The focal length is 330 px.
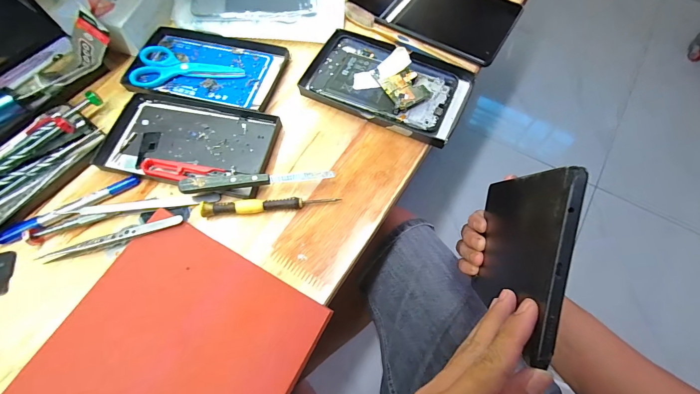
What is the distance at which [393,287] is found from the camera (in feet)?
1.514

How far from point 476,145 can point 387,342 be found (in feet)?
2.995

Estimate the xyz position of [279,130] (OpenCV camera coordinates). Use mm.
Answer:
(-77, -72, 355)

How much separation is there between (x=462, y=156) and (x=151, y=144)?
1025mm

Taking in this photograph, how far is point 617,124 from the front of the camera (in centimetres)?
115.6

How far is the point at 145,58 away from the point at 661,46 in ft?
5.239

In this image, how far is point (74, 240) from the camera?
313mm

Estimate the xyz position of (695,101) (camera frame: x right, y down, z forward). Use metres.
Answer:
(1.208, -0.334, 1.137)

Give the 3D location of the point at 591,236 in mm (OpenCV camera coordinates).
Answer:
(757, 123, 1019)

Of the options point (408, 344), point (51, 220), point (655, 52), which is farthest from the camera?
point (655, 52)

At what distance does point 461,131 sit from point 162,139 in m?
1.034

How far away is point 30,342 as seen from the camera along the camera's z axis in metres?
0.273

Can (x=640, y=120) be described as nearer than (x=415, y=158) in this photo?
No

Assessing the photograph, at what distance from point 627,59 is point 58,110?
1578 millimetres

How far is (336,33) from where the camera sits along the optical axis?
0.398 m

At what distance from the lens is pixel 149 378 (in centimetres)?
25.8

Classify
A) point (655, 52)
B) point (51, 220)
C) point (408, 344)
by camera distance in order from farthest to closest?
1. point (655, 52)
2. point (408, 344)
3. point (51, 220)

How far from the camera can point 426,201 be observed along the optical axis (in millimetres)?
1124

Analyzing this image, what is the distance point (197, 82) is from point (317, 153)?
6.74 inches

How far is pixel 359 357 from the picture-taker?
916 millimetres

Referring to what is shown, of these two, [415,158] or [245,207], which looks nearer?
[245,207]

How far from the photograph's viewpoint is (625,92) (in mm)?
1157

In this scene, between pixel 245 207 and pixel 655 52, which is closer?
pixel 245 207
